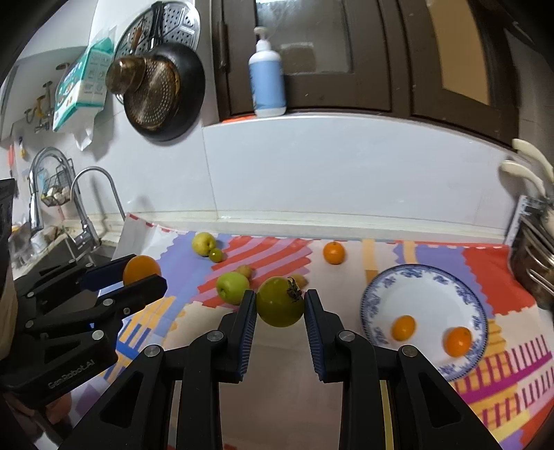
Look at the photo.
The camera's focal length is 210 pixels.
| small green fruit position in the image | 216,255 |
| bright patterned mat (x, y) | 277,363 |
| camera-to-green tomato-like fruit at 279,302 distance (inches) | 4.1 |
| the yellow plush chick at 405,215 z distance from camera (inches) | not in the image |
